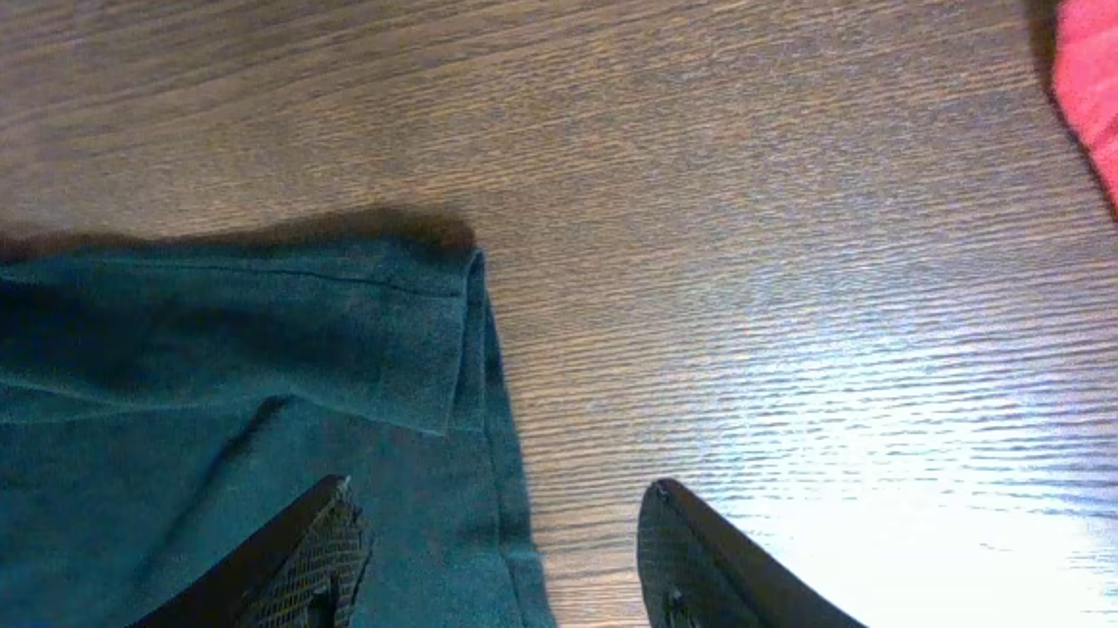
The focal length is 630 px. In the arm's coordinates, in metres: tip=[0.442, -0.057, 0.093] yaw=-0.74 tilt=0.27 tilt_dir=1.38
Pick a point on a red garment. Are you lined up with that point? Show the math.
Red garment: pixel (1086, 64)
Going straight down, the gripper lands at: (546, 332)
Gap right in the image: about 0.129 m
Gap up in the image: about 0.076 m
Image right, in the arm's axes = (cos(yaw), sin(yaw)) = (cos(-0.74), sin(-0.74)) = (0.738, -0.674)
Image up, in the arm's axes = (-sin(yaw), cos(yaw)) = (0.674, 0.738)
Move = gap right * image right + gap up * image up = 0.129 * (0.738, -0.674) + 0.076 * (0.674, 0.738) = (0.146, -0.031) m
Target = tip + move = (0.442, -0.057) + (0.146, -0.031) = (0.588, -0.088) m
Length of the move = sqrt(0.146^2 + (-0.031)^2) = 0.149 m
Lined up (within 0.02 m)? 0.149 >= 0.02, so no
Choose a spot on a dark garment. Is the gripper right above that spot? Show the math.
Dark garment: pixel (139, 388)
Going straight down, the gripper lands at: (546, 332)
Gap right in the image: about -0.130 m
Gap up in the image: about -0.021 m
Image right, in the arm's axes = (cos(yaw), sin(yaw)) = (cos(-0.74), sin(-0.74)) = (0.738, -0.674)
Image up, in the arm's axes = (-sin(yaw), cos(yaw)) = (0.674, 0.738)
Move = gap right * image right + gap up * image up = -0.130 * (0.738, -0.674) + (-0.021) * (0.674, 0.738) = (-0.110, 0.072) m
Target = tip + move = (0.442, -0.057) + (-0.110, 0.072) = (0.332, 0.015) m
Length of the move = sqrt((-0.110)^2 + 0.072^2) = 0.131 m
Lined up (within 0.02 m)? 0.131 >= 0.02, so no
